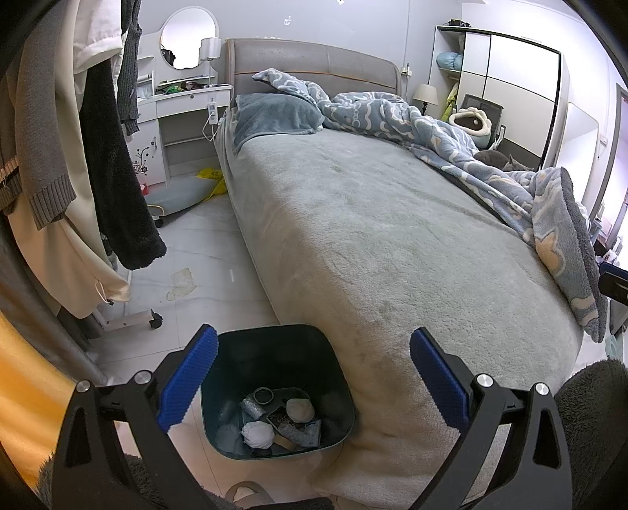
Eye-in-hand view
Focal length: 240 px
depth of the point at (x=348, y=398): 31.7 cm
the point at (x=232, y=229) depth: 110.6 cm
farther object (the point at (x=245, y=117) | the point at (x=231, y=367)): the point at (x=245, y=117)
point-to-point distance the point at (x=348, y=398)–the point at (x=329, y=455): 26.3 cm
